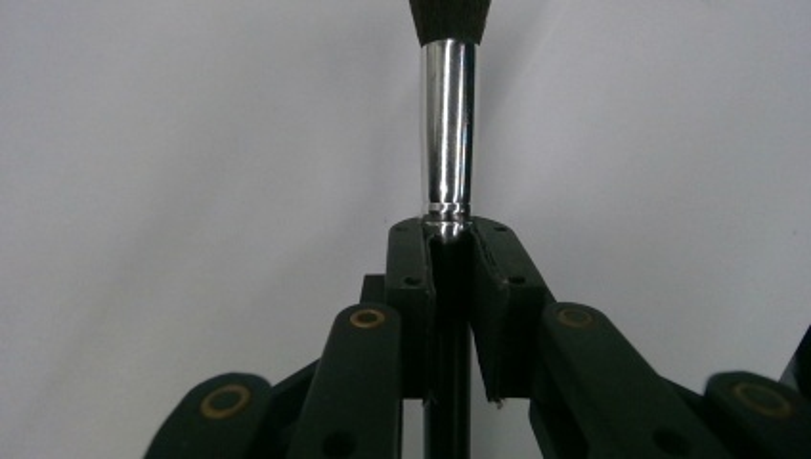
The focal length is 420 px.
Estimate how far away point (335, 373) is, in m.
0.056
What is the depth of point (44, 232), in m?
0.144
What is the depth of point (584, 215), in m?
0.130
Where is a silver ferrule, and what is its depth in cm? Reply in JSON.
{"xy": [448, 54], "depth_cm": 8.1}
